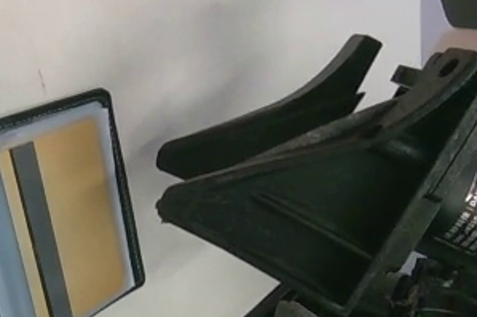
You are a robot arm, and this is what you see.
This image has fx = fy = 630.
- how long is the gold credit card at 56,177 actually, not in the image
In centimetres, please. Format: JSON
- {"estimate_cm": 9}
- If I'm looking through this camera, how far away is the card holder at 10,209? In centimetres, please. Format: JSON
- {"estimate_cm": 26}
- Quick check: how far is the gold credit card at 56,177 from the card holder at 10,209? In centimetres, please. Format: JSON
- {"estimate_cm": 3}
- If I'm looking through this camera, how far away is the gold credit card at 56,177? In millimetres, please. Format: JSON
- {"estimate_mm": 274}
